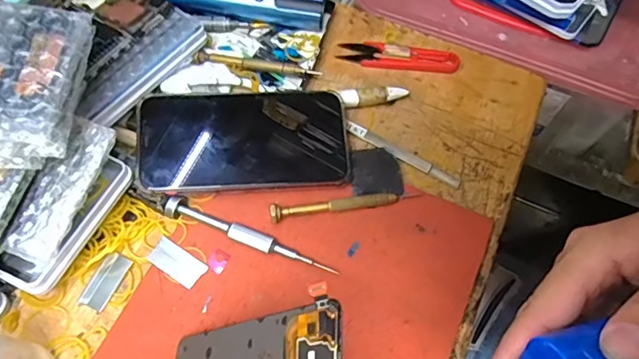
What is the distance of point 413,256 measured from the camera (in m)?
0.35

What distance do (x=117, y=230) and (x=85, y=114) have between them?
82 millimetres

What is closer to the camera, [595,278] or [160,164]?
[595,278]

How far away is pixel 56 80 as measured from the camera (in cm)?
26.5

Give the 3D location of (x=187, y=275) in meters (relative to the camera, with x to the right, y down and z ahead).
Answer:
(-0.089, 0.065, 0.339)

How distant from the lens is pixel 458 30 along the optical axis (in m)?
0.49

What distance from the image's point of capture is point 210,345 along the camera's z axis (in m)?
0.29

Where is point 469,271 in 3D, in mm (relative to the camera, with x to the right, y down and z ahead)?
(104, 64, 351)

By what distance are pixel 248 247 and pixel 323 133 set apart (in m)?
0.10

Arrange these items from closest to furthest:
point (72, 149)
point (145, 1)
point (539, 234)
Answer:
point (72, 149), point (145, 1), point (539, 234)

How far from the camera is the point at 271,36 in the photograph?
0.43 metres

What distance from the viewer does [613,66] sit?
0.48 m

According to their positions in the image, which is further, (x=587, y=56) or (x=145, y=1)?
(x=587, y=56)

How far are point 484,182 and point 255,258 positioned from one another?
7.17 inches

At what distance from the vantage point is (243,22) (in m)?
0.43

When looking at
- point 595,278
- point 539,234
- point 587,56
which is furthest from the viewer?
point 539,234

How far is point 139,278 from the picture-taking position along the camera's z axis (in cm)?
34.2

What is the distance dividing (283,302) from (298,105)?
14.5 centimetres

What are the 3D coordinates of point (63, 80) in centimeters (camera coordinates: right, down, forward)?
(-13.6, -5.3, 26.7)

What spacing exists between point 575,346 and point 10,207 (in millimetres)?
293

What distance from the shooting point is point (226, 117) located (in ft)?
1.20

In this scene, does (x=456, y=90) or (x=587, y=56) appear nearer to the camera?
(x=456, y=90)

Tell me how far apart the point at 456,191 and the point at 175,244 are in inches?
8.21
